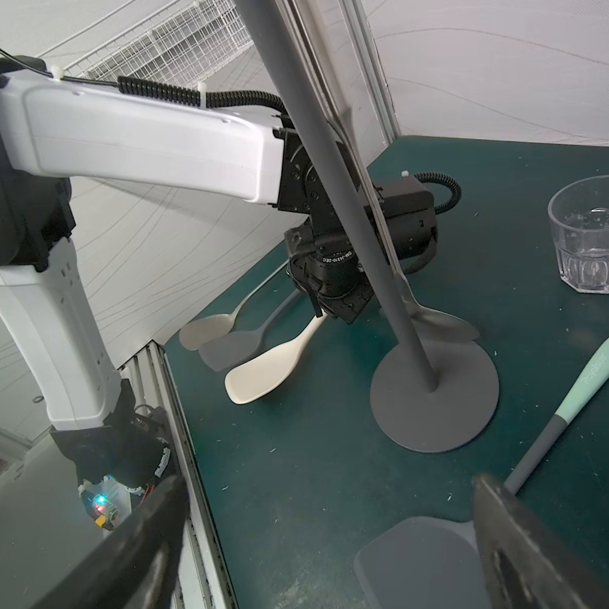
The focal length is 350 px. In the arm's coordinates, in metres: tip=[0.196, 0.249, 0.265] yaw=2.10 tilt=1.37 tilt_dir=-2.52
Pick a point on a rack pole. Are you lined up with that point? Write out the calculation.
Rack pole: at (351, 213)
Going straight down, the gripper lands: below the image
Error right in the image ≈ 0.012 m
Error up in the image ≈ 0.177 m
Image right, in the arm's axes = (cos(yaw), sin(yaw)) = (cos(2.10), sin(2.10)) = (-0.505, 0.863)
Image up, in the arm's axes = (-sin(yaw), cos(yaw)) = (-0.863, -0.505)
Move = error right × image right + error up × image up = 0.012 × (-0.505, 0.863) + 0.177 × (-0.863, -0.505) = (-0.159, -0.079) m
Goal = tip + move = (0.196, 0.249) + (-0.159, -0.079) = (0.037, 0.170) m
Distance to move = √((-0.159)² + (-0.079)²) = 0.178 m
Lined up (within 0.02 m)? 0.178 ≥ 0.02, so no
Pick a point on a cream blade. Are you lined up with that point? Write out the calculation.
Cream blade: at (257, 374)
Going straight down, the gripper lands: below the image
Error right in the image ≈ -0.207 m
Error up in the image ≈ 0.276 m
Image right, in the arm's axes = (cos(yaw), sin(yaw)) = (cos(2.10), sin(2.10)) = (-0.505, 0.863)
Image up, in the arm's axes = (-sin(yaw), cos(yaw)) = (-0.863, -0.505)
Move = error right × image right + error up × image up = -0.207 × (-0.505, 0.863) + 0.276 × (-0.863, -0.505) = (-0.134, -0.318) m
Goal = tip + move = (0.196, 0.249) + (-0.134, -0.318) = (0.062, -0.069) m
Distance to move = √((-0.134)² + (-0.318)²) = 0.345 m
Lined up (within 0.02 m)? 0.345 ≥ 0.02, so no
